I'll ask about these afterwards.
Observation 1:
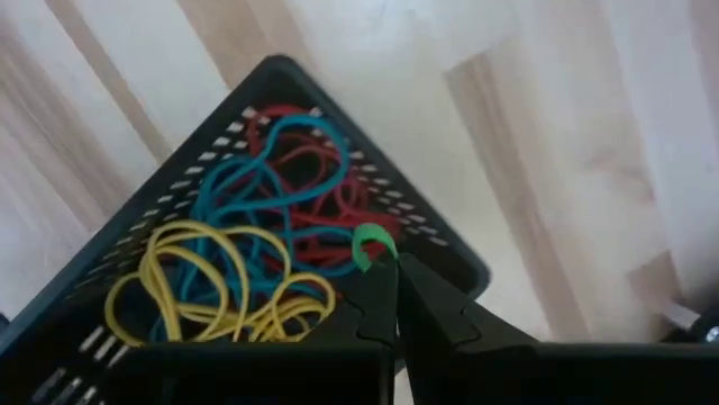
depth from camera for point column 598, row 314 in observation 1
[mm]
225mm.
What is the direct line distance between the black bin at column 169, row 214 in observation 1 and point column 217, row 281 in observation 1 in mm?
35mm.
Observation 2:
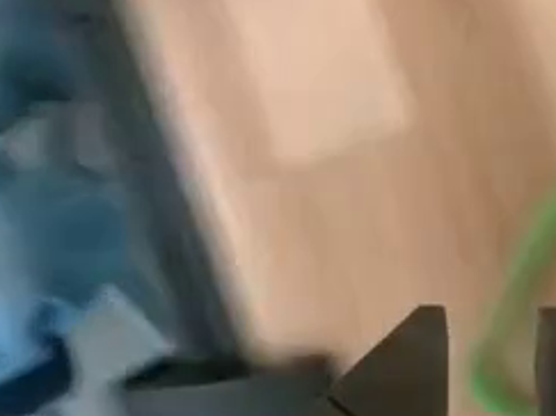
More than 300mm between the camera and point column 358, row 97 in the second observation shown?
No.
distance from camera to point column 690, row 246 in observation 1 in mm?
223mm.
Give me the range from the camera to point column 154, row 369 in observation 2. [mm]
189mm.
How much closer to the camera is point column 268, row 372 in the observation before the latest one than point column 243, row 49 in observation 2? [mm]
127mm.
